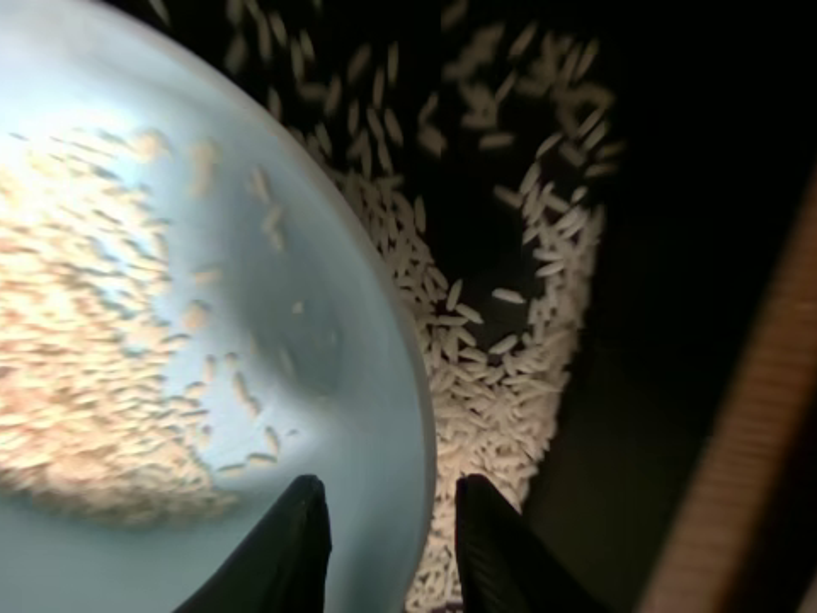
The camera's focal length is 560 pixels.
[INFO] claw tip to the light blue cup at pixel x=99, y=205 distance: 3.3 in
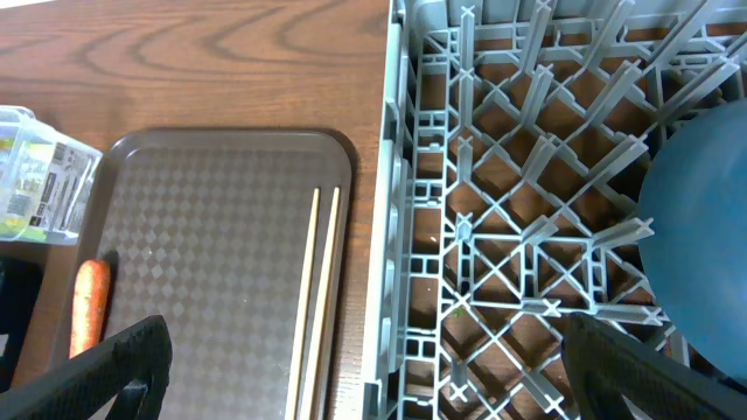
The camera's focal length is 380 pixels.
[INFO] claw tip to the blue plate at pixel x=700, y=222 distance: 9.1 in
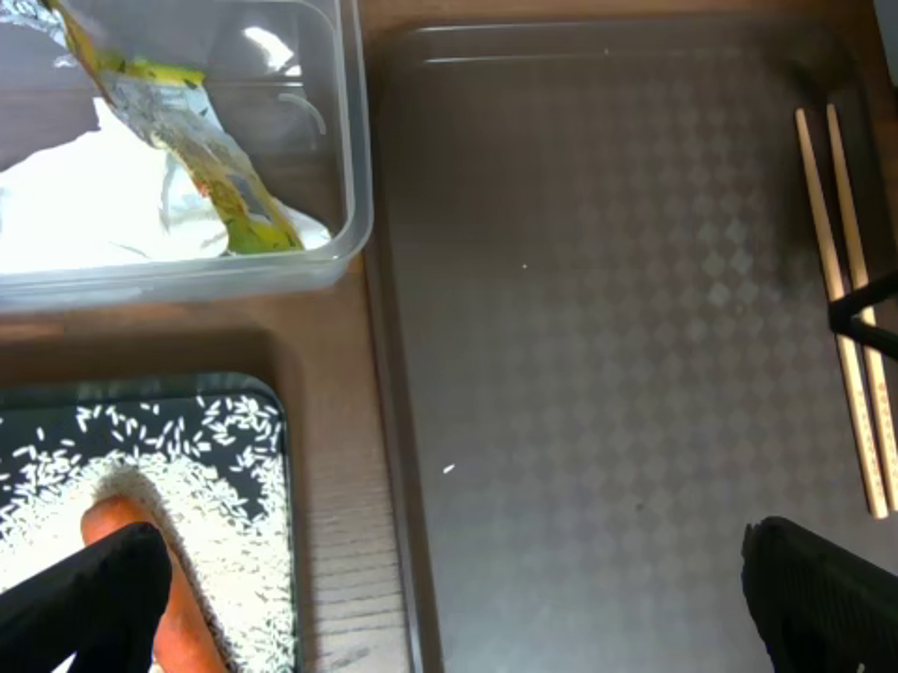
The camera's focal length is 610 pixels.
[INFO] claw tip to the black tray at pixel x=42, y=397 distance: 11.0 in
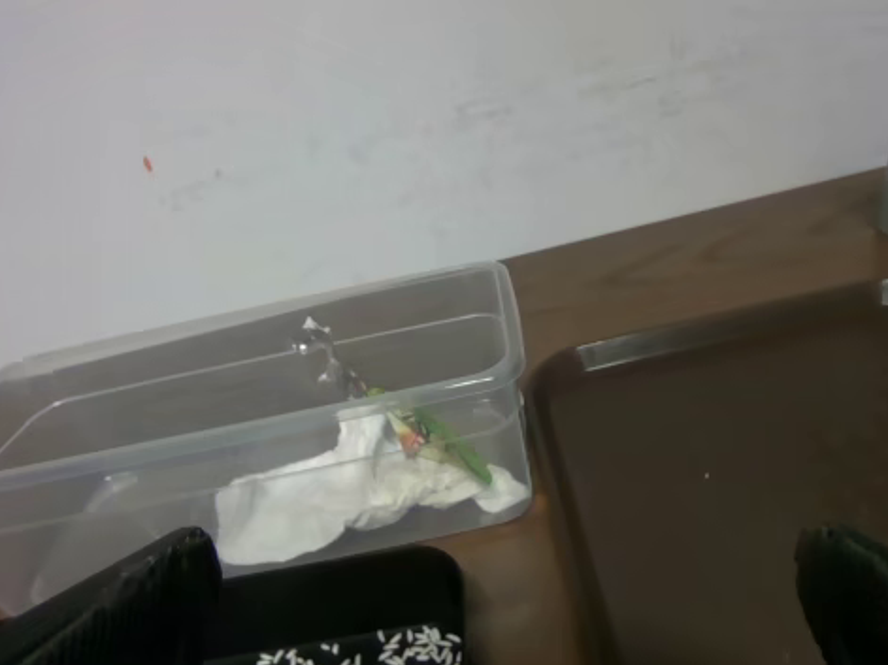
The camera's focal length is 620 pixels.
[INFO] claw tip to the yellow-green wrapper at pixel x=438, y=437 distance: 8.0 in
